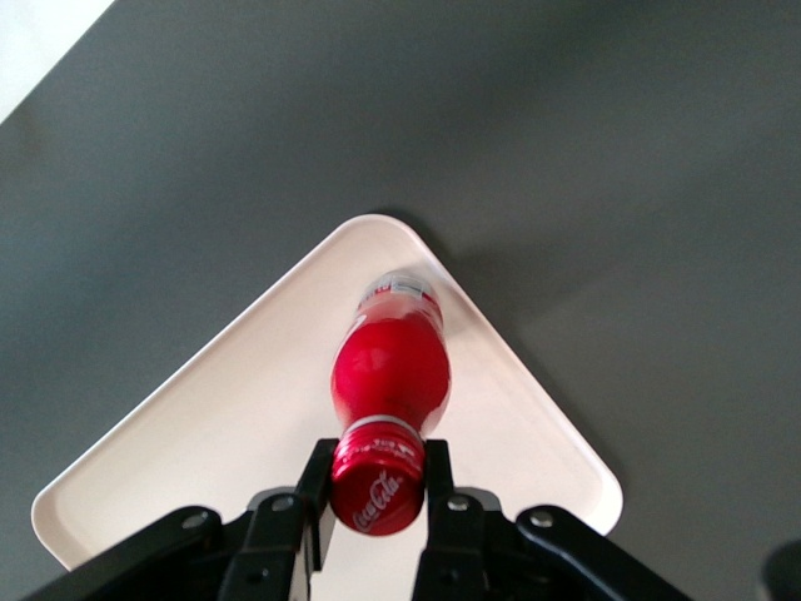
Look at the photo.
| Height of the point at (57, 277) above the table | 0.0 cm |
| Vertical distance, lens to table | 29.8 cm |
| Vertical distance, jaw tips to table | 15.7 cm |
